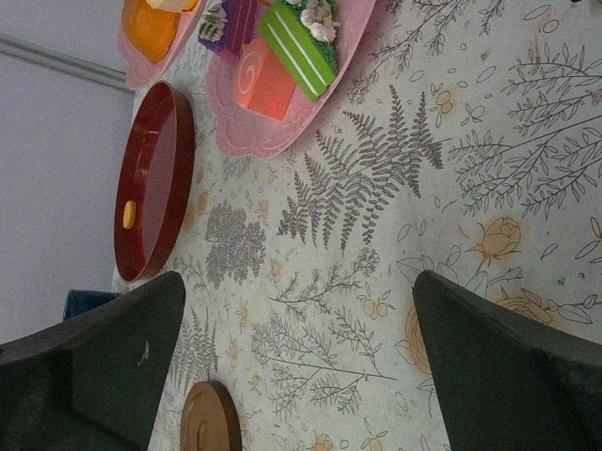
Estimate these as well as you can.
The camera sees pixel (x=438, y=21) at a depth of 23.0 cm.
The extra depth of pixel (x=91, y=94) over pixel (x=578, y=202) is 68.6 cm.
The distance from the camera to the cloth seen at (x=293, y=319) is 30.1 cm.
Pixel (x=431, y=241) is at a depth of 21.4 cm.
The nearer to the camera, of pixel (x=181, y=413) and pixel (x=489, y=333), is pixel (x=489, y=333).
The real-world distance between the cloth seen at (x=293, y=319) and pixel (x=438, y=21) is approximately 21.6 cm.
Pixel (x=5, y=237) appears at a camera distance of 72.9 cm.
